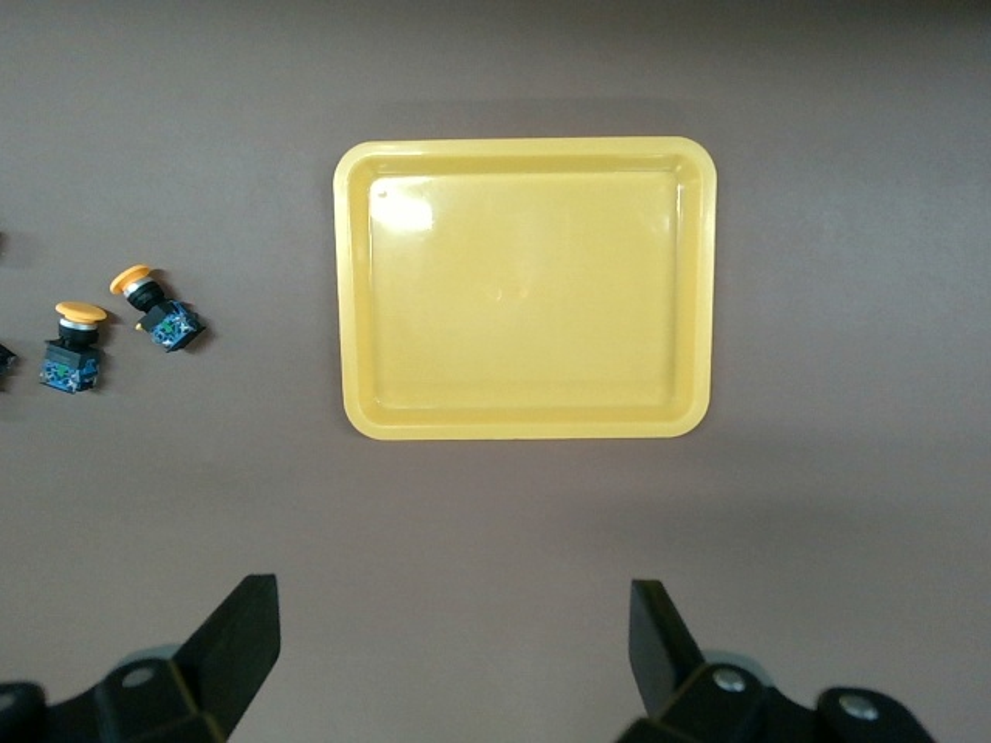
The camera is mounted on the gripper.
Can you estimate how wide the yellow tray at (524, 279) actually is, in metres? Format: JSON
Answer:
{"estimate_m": 0.33}
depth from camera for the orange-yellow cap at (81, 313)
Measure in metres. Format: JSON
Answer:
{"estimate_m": 0.54}
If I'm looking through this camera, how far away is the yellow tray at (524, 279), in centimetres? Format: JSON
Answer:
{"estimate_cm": 56}
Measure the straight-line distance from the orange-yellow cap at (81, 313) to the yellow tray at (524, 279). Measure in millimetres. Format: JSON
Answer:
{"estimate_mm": 405}
